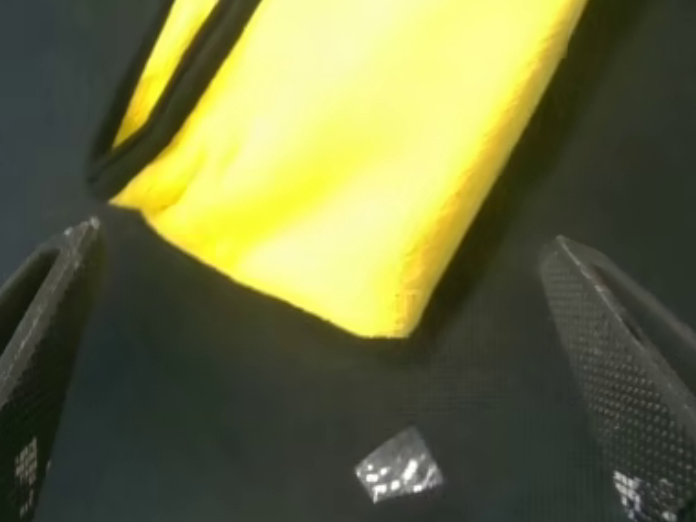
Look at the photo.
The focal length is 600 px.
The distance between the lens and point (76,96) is 0.318 meters.
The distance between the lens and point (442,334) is 0.213 meters.
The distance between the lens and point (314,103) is 0.188 meters.
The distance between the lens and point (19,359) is 0.082 meters.
